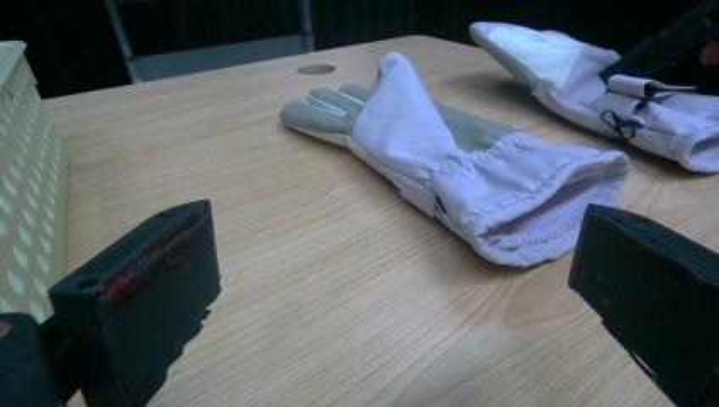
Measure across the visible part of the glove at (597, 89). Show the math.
True size ≈ 6.8 cm
Edges: (583, 124), (614, 52)
Size in the image = sqrt((614 - 583)^2 + (124 - 52)^2) = 78 px
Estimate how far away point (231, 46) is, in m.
1.131
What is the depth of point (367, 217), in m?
0.216
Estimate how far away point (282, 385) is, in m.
0.134
